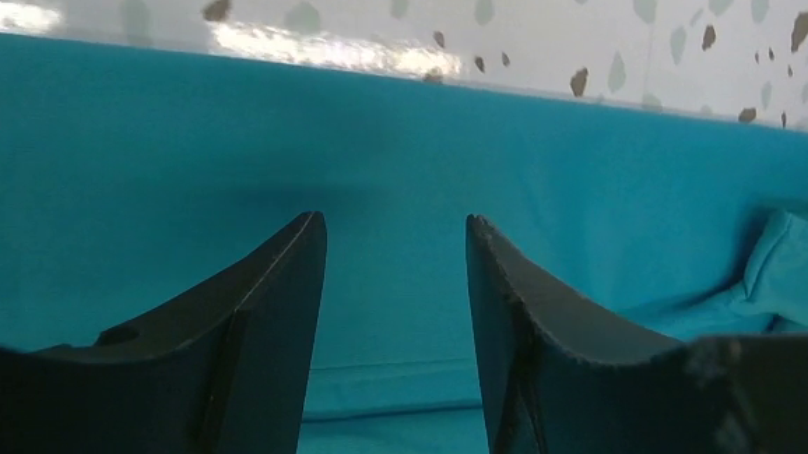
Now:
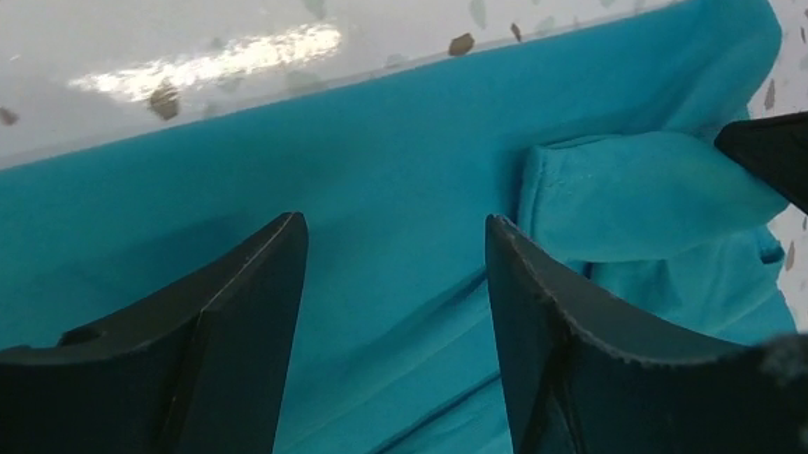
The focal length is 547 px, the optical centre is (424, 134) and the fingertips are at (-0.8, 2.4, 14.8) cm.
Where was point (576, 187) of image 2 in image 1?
[802, 252]
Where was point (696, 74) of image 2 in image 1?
out of view
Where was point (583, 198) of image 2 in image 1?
[803, 262]
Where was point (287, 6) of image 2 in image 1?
[661, 47]
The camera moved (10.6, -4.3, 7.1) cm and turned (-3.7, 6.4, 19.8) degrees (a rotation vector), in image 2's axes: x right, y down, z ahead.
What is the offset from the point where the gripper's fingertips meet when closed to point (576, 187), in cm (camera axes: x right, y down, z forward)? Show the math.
Match in image 1: (802, 252)
Lens distortion: small
With the camera's turn undone = (802, 252) rotated by (3.7, -6.4, -19.8) degrees = (728, 95)
Disparity in x = 728 - 576 = 152 px
Pixels from centre = 728 - 424 = 304 px
Depth = (focal length · move right - pixels from centre · move ahead) / disparity = (547 · 10.6 - 304 · 7.1) / 152 = (5798.2 - 2158.4) / 152 = 3639.8 / 152 = 23.9 cm
Right of the camera = (x - centre x) · depth / focal length = (576 - 424) · 23.9 / 547 = 6.6 cm
Down from the camera = (y - centre y) · depth / focal length = (187 - 134) · 23.9 / 547 = 2.3 cm
From the fingertips = (right, down, depth) - fingertips = (6.6, 2.3, 23.9) - (-0.8, 2.4, 14.8) = (7.4, -0.1, 9.1) cm
Would closing now pinch that exact spot? no
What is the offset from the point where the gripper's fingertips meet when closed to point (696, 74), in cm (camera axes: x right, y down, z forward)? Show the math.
Match in image 1: out of view, so can't triangulate
Depth ≈ 29.8 cm
Right of the camera ≈ 15.0 cm
Down from the camera ≈ -3.3 cm
From the fingertips = (right, down, depth) - fingertips = (15.0, -3.3, 29.8) - (-0.8, 2.4, 14.8) = (15.8, -5.7, 15.0) cm
Would closing now pinch that exact spot? no
